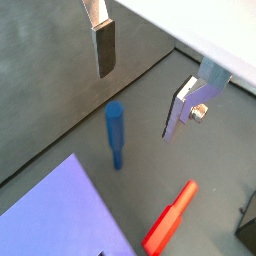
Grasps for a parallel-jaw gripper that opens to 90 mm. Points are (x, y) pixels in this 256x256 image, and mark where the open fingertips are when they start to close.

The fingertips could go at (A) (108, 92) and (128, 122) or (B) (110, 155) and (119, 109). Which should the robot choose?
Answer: B

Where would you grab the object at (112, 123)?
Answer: [[98, 133], [131, 128]]

